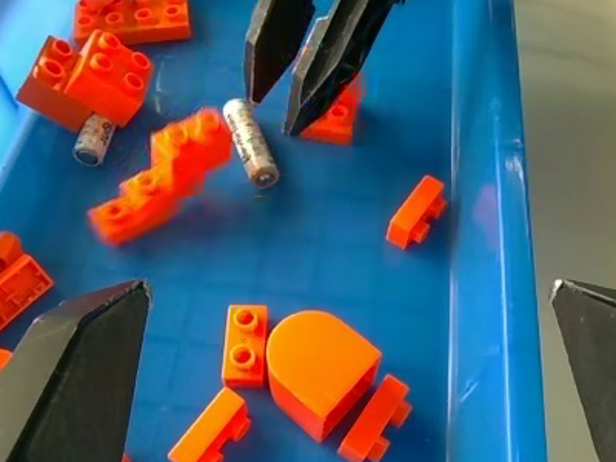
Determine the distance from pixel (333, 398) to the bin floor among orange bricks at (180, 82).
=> approx. 185 mm
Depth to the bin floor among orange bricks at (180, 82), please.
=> approx. 301 mm
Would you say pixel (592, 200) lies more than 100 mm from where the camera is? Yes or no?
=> yes
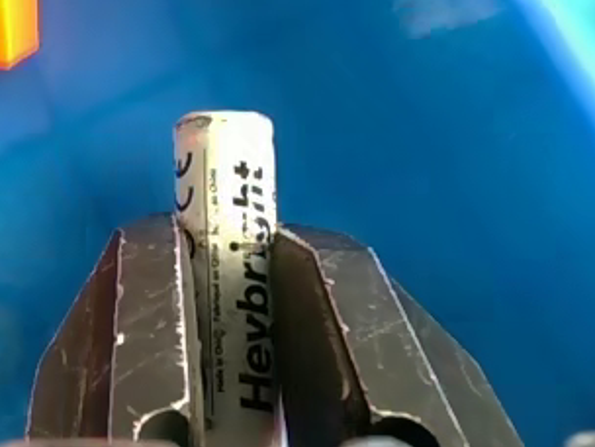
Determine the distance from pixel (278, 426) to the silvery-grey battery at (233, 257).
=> approx. 22 mm
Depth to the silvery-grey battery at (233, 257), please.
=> approx. 100 mm
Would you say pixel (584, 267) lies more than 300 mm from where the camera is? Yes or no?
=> no
